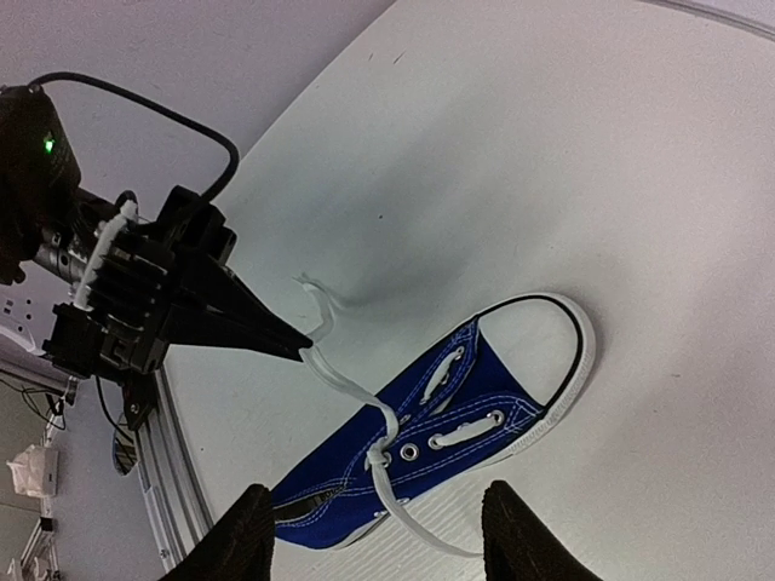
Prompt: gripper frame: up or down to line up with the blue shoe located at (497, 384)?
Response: Down.

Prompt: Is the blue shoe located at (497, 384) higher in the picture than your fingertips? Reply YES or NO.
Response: YES.

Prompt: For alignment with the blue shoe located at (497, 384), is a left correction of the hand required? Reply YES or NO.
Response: NO

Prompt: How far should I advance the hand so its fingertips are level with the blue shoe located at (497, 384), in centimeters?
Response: 11.2 centimeters.

